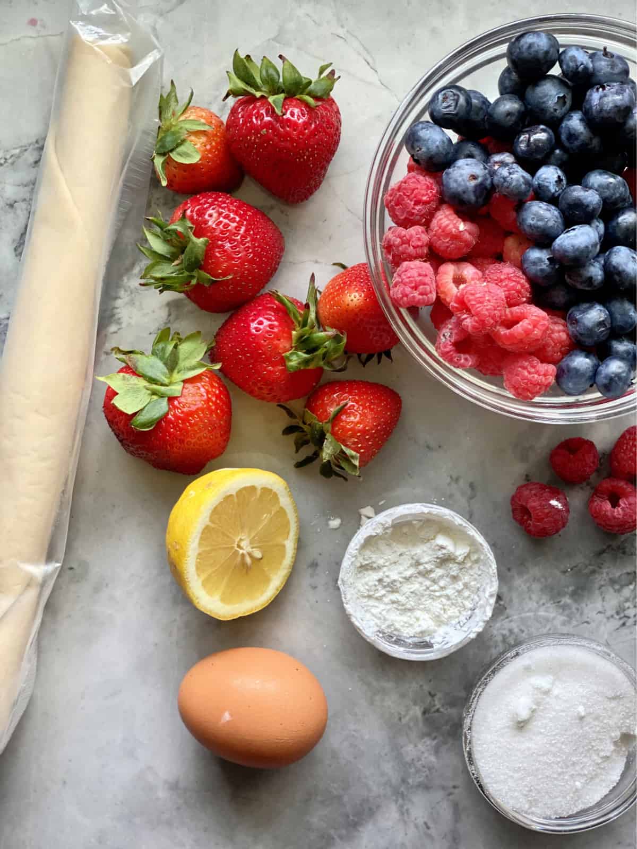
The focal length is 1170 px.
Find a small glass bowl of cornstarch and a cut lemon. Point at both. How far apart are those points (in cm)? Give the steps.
Small glass bowl of cornstarch: pixel (418, 581), depth: about 47.4 cm
Cut lemon: pixel (233, 540), depth: about 46.0 cm
Offset in the image plane: about 7.6 cm
Depth offset = 47.4 - 46.0 = 1.4 cm
Straight-line distance = sqrt(offset in the image plane^2 + depth offset^2) = sqrt(7.6^2 + 1.4^2) = 7.7 cm
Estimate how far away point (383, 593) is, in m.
0.474
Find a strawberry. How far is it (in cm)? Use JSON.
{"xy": [282, 125], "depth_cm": 44.5}
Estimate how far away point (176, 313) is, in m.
0.489
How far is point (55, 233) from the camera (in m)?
0.467
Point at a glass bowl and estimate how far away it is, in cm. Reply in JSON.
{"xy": [448, 632], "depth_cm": 47.2}
